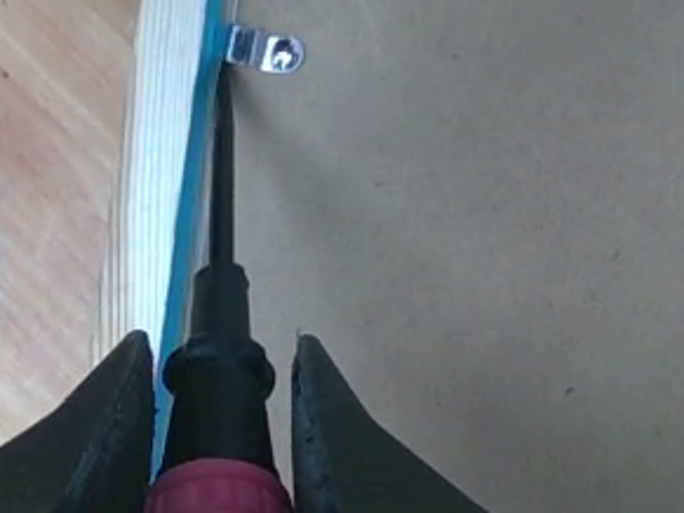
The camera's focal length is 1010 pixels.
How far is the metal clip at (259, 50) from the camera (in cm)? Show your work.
Physical span ≈ 1.7 cm
Endpoints: (228, 43), (303, 60)
Span in pixels = √((303 - 228)² + (60 - 43)²) = 77 px
Depth = focal length · physical span / span in pixels = 1010 · 1.7 / 77 = 22.3 cm
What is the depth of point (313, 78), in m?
0.216
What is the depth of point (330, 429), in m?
0.103
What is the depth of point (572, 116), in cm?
20.2
